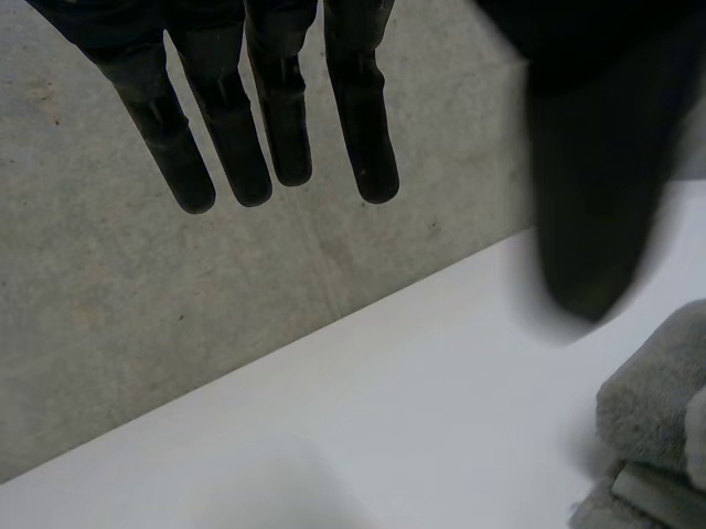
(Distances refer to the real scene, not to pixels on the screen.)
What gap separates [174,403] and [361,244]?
34.9 centimetres

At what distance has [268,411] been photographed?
471mm

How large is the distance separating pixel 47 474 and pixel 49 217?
299mm

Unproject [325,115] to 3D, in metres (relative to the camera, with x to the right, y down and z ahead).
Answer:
(-0.041, -0.226, 0.638)

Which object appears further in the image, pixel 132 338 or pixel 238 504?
pixel 132 338

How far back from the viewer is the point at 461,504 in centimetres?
27.8

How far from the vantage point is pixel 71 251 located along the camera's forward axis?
1.711 feet

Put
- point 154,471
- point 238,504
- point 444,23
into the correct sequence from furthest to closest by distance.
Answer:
point 444,23, point 154,471, point 238,504

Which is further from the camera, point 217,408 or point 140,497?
point 217,408

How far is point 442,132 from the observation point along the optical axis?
727 mm

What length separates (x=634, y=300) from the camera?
44.2 cm

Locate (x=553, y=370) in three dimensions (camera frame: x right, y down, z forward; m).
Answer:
(0.175, 0.091, 0.379)

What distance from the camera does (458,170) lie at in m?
0.747

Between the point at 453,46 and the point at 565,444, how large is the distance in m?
0.652

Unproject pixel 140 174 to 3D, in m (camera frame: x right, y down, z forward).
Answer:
(-0.270, -0.118, 0.544)

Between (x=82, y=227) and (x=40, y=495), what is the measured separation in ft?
0.977

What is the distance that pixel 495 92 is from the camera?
0.766 meters

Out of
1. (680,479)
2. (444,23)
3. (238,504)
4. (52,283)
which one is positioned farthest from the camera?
(444,23)

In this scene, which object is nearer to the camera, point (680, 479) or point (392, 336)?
point (680, 479)

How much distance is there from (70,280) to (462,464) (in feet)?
1.614

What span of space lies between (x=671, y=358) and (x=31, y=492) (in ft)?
1.990

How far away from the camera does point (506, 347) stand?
17.41 inches

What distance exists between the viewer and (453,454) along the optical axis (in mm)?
322
